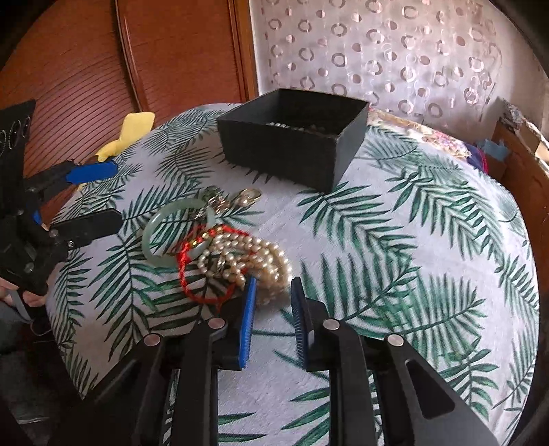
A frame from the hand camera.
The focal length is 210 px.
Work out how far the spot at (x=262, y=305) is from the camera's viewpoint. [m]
0.127 metres
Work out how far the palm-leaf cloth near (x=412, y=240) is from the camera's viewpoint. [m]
0.143 metres
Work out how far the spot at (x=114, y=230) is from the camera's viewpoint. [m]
0.109 metres
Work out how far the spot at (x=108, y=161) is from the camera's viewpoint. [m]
0.156 metres
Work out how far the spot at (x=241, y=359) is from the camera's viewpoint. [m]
0.066 metres
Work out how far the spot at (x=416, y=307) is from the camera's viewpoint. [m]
0.111 metres
